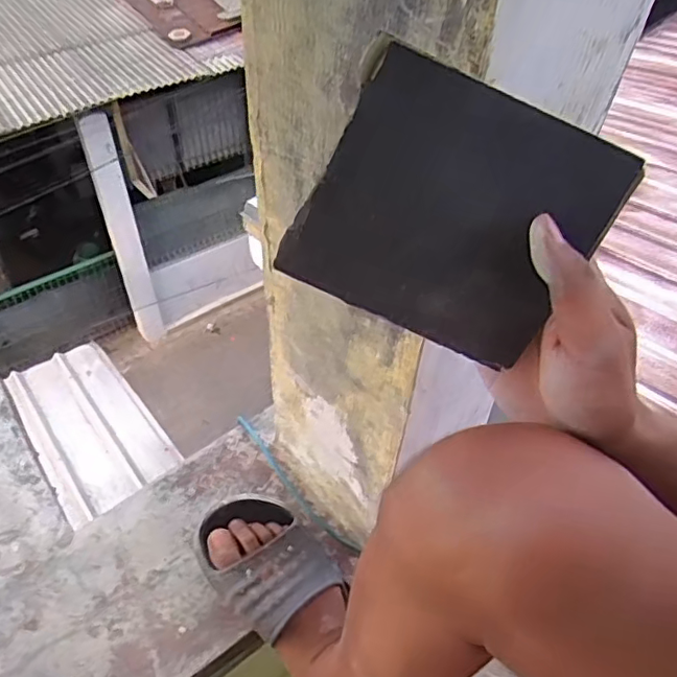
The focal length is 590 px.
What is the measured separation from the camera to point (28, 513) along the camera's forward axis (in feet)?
2.252

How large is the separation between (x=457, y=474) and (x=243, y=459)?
51.2 cm

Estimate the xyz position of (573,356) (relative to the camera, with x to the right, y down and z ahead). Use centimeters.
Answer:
(10.3, 0.8, 25.9)

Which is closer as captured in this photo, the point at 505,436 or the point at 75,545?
the point at 505,436

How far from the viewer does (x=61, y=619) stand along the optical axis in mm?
611

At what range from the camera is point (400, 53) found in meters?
0.230

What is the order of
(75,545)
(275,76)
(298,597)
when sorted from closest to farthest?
(275,76) → (298,597) → (75,545)

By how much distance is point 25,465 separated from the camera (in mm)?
727

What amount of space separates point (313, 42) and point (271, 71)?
0.176ft

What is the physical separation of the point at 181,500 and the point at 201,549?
11.1 centimetres

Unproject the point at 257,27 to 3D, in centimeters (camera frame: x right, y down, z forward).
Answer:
(-5.0, -19.3, 36.5)

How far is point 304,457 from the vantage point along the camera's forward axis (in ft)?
2.272

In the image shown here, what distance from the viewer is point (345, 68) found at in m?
0.327

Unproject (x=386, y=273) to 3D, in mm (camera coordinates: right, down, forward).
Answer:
(22, -30, 274)

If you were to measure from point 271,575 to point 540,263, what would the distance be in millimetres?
447

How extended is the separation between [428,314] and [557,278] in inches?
2.43

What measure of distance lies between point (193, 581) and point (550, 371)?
0.512 meters

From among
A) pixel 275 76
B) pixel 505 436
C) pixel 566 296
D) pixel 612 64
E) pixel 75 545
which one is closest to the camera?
pixel 566 296

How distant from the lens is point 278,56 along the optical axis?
366mm

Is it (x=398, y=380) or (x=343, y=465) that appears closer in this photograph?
(x=398, y=380)

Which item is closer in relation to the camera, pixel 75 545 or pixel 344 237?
pixel 344 237

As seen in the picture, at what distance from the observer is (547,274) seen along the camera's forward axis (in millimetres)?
250

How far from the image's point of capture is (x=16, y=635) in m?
0.601
